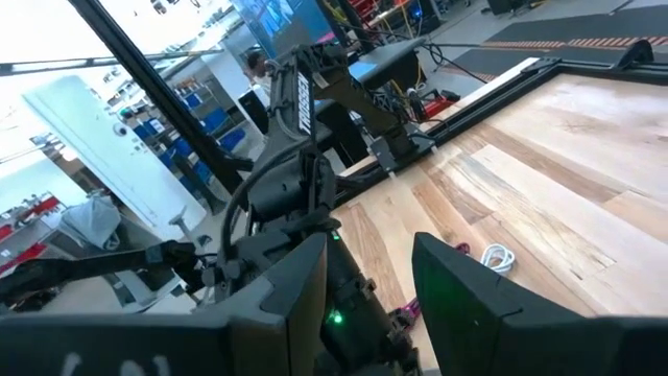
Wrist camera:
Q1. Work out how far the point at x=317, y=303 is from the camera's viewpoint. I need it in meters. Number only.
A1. 0.09

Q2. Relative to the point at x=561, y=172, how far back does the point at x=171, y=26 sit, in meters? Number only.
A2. 3.97

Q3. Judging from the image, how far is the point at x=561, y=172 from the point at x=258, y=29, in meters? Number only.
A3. 1.46

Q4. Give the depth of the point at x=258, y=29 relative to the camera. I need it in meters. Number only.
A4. 1.56

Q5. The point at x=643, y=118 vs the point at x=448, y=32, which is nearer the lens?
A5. point at x=643, y=118

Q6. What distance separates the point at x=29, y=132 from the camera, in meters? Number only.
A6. 4.02

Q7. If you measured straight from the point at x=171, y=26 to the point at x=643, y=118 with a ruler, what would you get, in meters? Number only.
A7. 5.21

